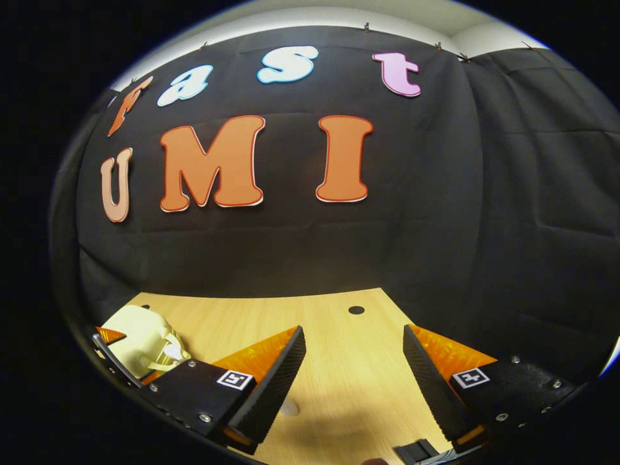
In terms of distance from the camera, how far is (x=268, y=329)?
0.539m

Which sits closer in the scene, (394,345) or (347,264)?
(394,345)

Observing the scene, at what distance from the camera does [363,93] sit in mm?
527

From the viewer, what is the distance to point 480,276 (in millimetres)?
524

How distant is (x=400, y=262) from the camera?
718 mm

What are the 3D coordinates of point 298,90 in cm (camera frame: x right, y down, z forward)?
(-6.4, -50.6, 51.0)

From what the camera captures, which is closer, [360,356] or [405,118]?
[360,356]

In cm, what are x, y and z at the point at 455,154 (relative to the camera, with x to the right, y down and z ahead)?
(48.7, -31.9, 53.8)

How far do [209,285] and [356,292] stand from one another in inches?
21.80

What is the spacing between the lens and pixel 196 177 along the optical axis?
54.9 centimetres

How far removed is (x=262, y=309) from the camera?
0.656 meters

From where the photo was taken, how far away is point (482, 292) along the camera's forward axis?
511 mm

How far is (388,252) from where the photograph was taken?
0.696 meters

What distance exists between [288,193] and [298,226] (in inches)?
4.68

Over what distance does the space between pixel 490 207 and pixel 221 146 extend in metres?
0.884

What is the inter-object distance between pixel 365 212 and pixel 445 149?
1.333 ft

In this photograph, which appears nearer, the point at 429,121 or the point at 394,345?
the point at 394,345
